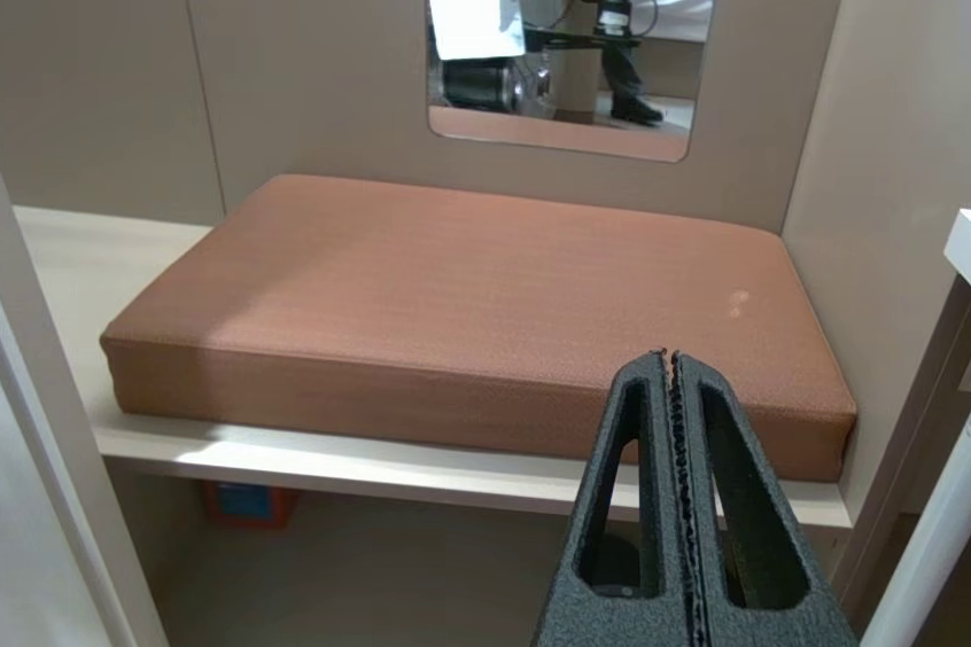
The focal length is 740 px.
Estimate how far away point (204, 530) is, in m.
1.018
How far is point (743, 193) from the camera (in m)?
1.001
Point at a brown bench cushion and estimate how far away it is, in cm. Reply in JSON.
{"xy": [453, 286], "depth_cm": 76.4}
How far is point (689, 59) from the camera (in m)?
0.906
